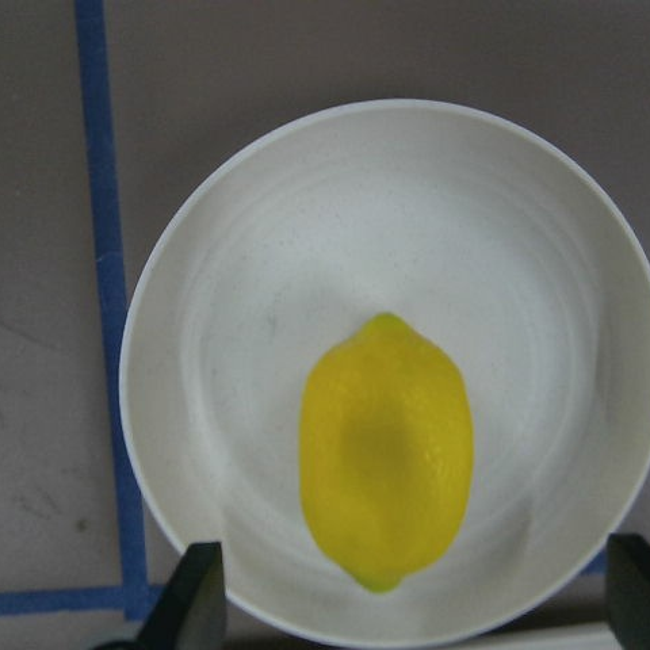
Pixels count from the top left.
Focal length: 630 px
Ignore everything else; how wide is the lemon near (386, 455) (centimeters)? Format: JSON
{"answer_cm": 5.6}

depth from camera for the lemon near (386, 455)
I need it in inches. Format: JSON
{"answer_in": 7.4}

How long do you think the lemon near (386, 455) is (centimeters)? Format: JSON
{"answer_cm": 9.6}

